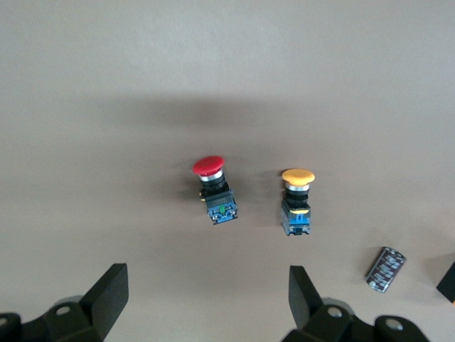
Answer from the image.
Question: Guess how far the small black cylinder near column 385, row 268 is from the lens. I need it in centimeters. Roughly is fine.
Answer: It's roughly 40 centimeters from the lens.

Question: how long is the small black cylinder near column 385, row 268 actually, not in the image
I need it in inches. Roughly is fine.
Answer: I make the small black cylinder near column 385, row 268 about 3 inches.

